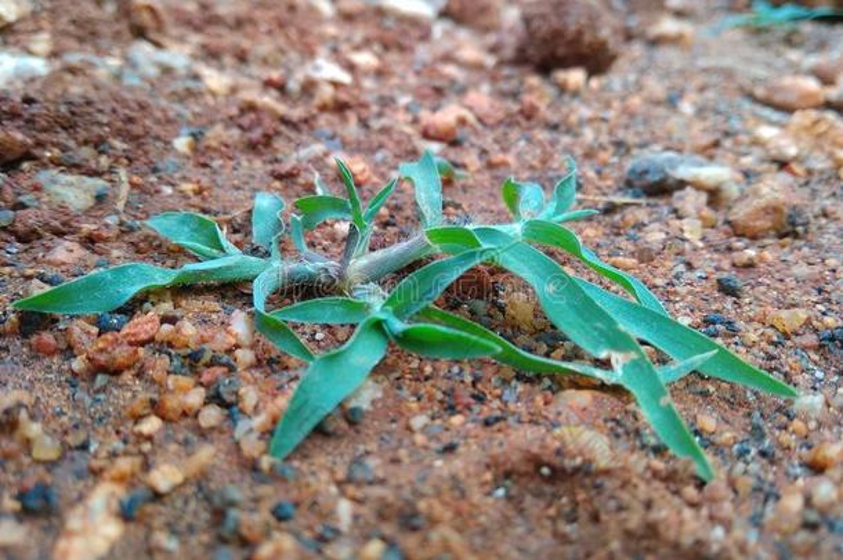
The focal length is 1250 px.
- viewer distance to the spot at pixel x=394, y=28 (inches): 10.6
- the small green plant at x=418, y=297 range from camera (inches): 6.5
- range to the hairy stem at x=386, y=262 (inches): 7.0
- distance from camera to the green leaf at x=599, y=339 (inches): 6.4
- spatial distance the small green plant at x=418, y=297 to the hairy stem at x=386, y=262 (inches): 0.6
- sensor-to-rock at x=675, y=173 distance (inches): 8.6
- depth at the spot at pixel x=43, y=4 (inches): 9.0
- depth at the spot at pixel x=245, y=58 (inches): 9.6
